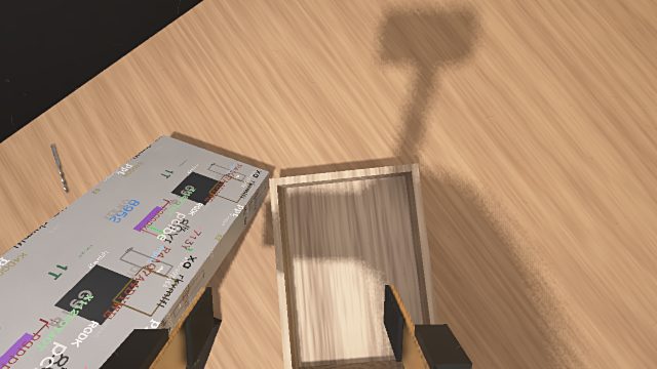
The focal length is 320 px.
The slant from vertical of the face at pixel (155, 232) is 46 degrees.
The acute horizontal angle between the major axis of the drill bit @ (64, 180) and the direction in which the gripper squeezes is 68 degrees.
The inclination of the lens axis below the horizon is 84 degrees.
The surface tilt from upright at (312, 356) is 90 degrees.
